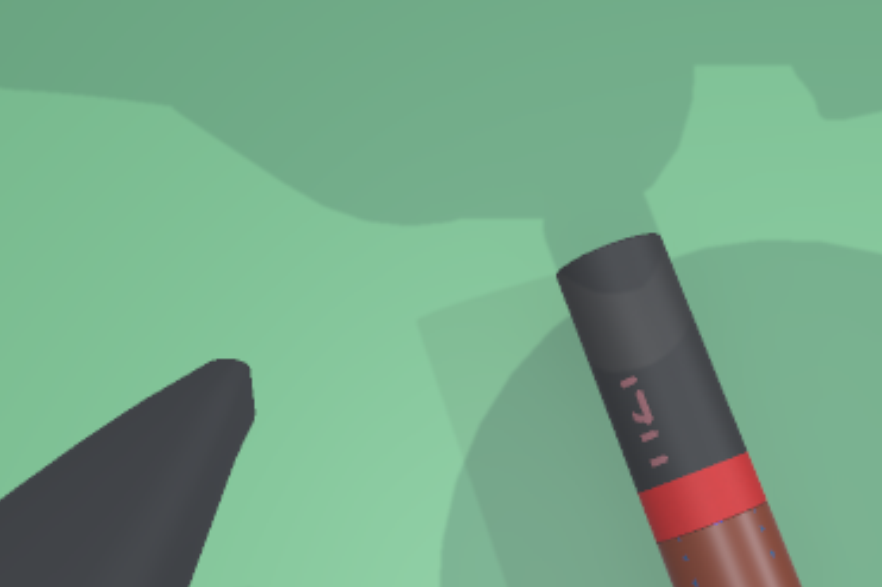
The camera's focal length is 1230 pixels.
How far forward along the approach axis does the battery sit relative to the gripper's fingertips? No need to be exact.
31 millimeters

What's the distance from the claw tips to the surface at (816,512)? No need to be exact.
71 millimeters

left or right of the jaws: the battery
right

